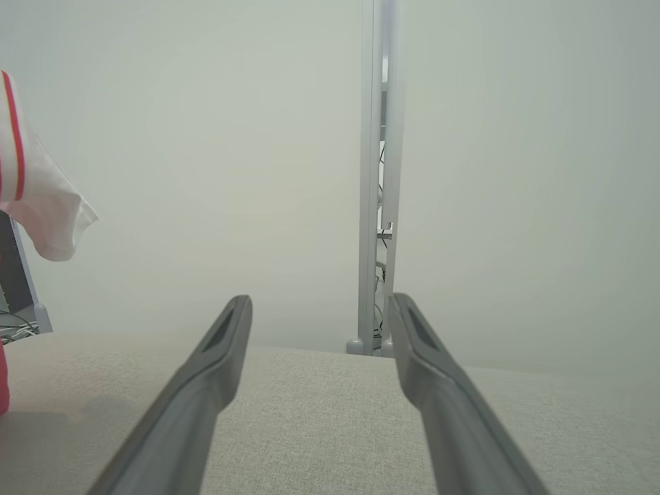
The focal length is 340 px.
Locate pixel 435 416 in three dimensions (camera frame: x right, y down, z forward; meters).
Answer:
(0.022, 0.036, 0.073)

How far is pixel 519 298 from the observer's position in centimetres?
64.3

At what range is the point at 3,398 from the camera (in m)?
0.308

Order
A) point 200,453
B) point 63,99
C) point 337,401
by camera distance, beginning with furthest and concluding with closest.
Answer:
point 63,99
point 337,401
point 200,453

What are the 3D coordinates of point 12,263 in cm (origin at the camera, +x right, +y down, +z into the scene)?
(-115.5, 5.9, 115.9)

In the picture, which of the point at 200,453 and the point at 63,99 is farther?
the point at 63,99

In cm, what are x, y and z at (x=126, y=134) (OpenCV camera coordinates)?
(-45.1, -25.1, 72.9)

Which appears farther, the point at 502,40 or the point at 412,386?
the point at 502,40

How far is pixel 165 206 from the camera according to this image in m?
0.756

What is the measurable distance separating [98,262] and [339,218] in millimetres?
638

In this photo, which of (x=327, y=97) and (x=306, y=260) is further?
(x=306, y=260)

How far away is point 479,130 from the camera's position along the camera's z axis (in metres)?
0.593

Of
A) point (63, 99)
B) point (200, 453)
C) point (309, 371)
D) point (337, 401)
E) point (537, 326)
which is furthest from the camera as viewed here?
point (63, 99)

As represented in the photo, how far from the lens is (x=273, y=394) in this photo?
1.159 feet

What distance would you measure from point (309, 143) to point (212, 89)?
0.226 metres

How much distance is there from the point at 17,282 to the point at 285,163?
3.966 feet

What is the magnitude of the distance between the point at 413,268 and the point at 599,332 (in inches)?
13.53

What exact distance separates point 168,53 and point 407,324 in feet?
2.576

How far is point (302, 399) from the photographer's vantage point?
0.347m

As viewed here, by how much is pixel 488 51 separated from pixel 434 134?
150 mm

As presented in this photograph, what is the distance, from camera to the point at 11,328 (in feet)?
3.739

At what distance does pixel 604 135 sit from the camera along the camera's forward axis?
548 mm

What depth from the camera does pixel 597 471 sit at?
0.267m
